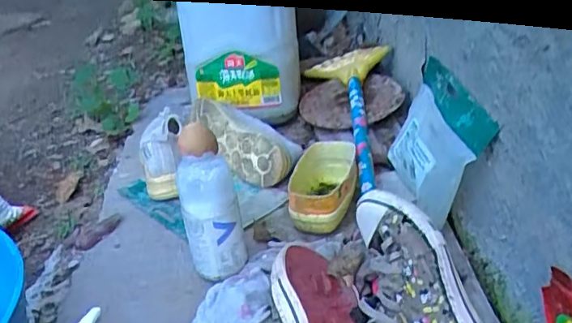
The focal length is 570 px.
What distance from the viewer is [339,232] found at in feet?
2.445

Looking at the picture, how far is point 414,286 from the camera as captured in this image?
21.28 inches

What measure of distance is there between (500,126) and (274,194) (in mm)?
345

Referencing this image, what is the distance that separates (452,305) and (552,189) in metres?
0.138

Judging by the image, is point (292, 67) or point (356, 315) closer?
point (356, 315)

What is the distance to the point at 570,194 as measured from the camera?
477 millimetres

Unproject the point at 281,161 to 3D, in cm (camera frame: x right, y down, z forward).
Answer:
(-0.7, 0.1, 83.4)

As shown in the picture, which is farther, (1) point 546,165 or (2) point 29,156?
(2) point 29,156

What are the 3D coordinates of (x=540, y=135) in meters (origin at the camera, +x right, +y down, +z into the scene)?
(0.236, -0.024, 0.523)

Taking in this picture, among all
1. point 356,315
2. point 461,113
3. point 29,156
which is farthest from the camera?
point 29,156

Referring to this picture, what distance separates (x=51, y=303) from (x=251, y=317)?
35.0 centimetres

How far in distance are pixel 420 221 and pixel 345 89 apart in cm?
50.6

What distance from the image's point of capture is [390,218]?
585mm

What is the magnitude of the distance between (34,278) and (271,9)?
561 millimetres

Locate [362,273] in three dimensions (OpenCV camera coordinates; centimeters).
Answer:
(8.5, 12.4, 62.5)

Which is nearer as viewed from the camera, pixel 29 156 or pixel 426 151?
pixel 426 151

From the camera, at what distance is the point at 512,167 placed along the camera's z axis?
0.601m

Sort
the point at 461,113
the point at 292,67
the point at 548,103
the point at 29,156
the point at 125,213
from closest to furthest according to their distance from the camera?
the point at 548,103
the point at 461,113
the point at 125,213
the point at 292,67
the point at 29,156

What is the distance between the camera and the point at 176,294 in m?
0.688

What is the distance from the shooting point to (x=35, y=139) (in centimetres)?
123.6

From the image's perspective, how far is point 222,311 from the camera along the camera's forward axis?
1.907 feet

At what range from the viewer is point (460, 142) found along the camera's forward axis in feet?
2.153

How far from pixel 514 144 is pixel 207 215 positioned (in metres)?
0.344
